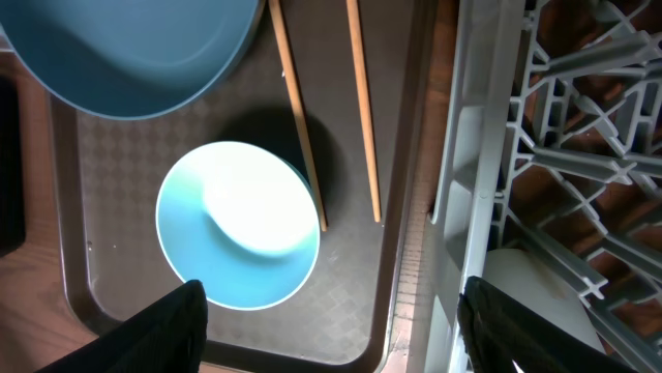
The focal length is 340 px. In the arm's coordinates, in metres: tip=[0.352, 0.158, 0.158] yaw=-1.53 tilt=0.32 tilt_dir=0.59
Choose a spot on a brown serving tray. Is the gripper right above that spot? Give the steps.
Brown serving tray: at (323, 333)
Spot straight below the gripper: (366, 198)
Offset right in the image: about -0.035 m
Offset up in the image: about -0.119 m
Image right, in the arm's axes = (cos(yaw), sin(yaw)) = (cos(-1.53), sin(-1.53)) = (0.041, -0.999)
Image up, in the arm's axes = (-sin(yaw), cos(yaw)) = (0.999, 0.041)
Move = offset right * image right + offset up * image up = -0.035 * (0.041, -0.999) + (-0.119) * (0.999, 0.041) = (-0.120, 0.030) m
Goal = tip + move = (0.352, 0.158) + (-0.120, 0.030) = (0.232, 0.188) m
Distance to move = sqrt((-0.120)^2 + 0.030^2) = 0.124 m
Lined up (within 0.02 m)? 0.124 >= 0.02, so no
